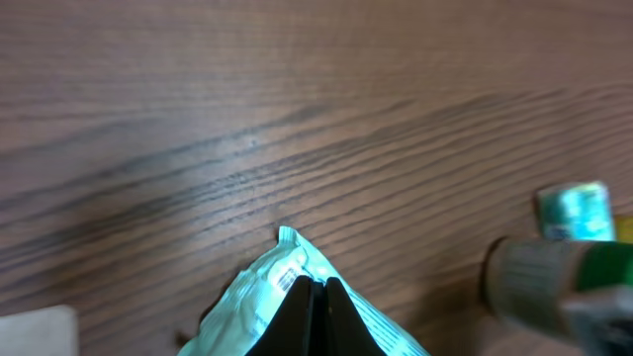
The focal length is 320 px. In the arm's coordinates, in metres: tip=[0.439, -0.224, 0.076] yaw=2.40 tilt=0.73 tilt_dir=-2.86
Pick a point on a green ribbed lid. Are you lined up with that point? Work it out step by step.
Green ribbed lid: pixel (605, 270)
Going straight down, the gripper lands at: (254, 265)
Gap right in the image ≈ 0.185 m
Gap up in the image ≈ -0.004 m
Image right, in the arm's axes = (cos(yaw), sin(yaw)) = (cos(2.40), sin(2.40)) = (-0.737, 0.675)
Image up, in the arm's axes = (-sin(yaw), cos(yaw)) = (-0.675, -0.737)
Move = gap right × image right + gap up × image up = 0.185 × (-0.737, 0.675) + (-0.004) × (-0.675, -0.737) = (-0.134, 0.128) m
New position = tip + move = (0.439, -0.224) + (-0.134, 0.128) = (0.305, -0.096) m
Distance to move = √((-0.134)² + 0.128²) = 0.185 m
Lined up (within 0.02 m)? 0.185 ≥ 0.02, so no
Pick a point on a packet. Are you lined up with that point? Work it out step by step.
Packet: pixel (233, 325)
Going straight down, the gripper lands at: (254, 265)
Gap right in the image ≈ -0.010 m
Gap up in the image ≈ -0.026 m
Image right, in the arm's axes = (cos(yaw), sin(yaw)) = (cos(2.40), sin(2.40)) = (-0.737, 0.675)
Image up, in the arm's axes = (-sin(yaw), cos(yaw)) = (-0.675, -0.737)
Move = gap right × image right + gap up × image up = -0.010 × (-0.737, 0.675) + (-0.026) × (-0.675, -0.737) = (0.025, 0.012) m
New position = tip + move = (0.439, -0.224) + (0.025, 0.012) = (0.464, -0.212) m
Distance to move = √(0.025² + 0.012²) = 0.028 m
Lined up (within 0.02 m)? 0.028 ≥ 0.02, so no
